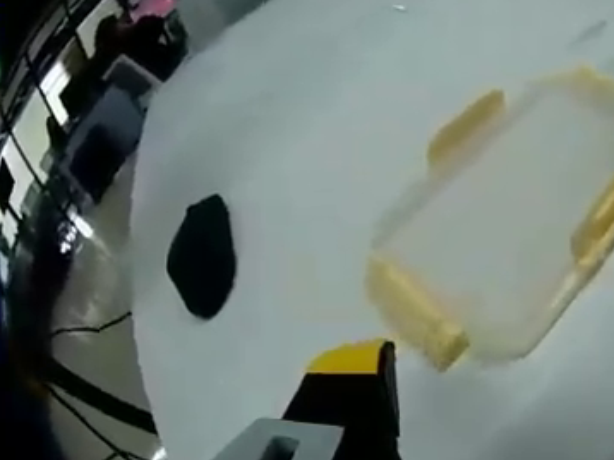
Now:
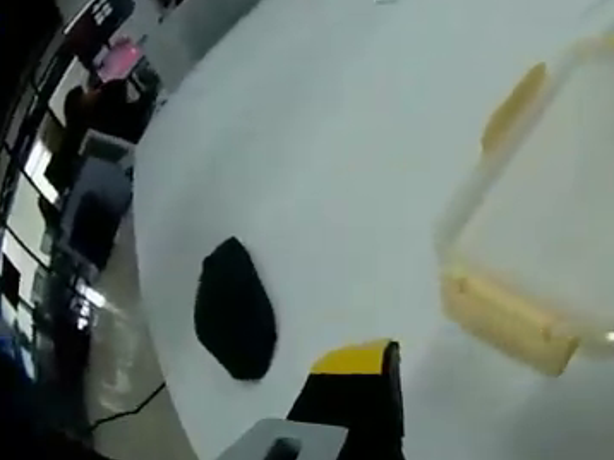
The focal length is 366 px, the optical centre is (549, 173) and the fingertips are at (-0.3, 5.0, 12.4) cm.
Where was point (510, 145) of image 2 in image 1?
[455, 162]
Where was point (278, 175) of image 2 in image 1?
[270, 149]
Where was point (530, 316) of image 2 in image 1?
[428, 311]
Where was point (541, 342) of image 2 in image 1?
[433, 335]
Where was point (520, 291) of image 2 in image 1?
[424, 288]
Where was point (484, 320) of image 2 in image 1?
[395, 307]
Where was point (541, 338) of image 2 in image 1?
[433, 332]
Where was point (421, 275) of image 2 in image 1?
[358, 261]
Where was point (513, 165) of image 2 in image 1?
[456, 182]
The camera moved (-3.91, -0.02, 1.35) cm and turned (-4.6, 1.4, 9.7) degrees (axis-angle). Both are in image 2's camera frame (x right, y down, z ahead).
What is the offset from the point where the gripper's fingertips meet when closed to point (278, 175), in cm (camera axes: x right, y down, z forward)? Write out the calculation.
In image 1: (270, 149)
Lens distortion: too large to triangulate
Depth by eye ≈ 23.2 cm
Right of the camera ≈ -21.5 cm
Down from the camera ≈ 0.2 cm
From the fingertips = (right, down, depth) - fingertips = (-21.5, 0.2, 23.2) - (-0.3, 5.0, 12.4) = (-21.2, -4.8, 10.8) cm
Would the fingertips close on that exact spot? no
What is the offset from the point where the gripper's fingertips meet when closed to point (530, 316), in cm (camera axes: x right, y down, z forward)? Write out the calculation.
In image 1: (428, 311)
Lens distortion: too large to triangulate
Depth by eye ≈ 13.8 cm
Right of the camera ≈ -0.7 cm
Down from the camera ≈ 5.7 cm
From the fingertips = (right, down, depth) - fingertips = (-0.7, 5.7, 13.8) - (-0.3, 5.0, 12.4) = (-0.4, 0.7, 1.4) cm
Would the fingertips close on that exact spot? maybe
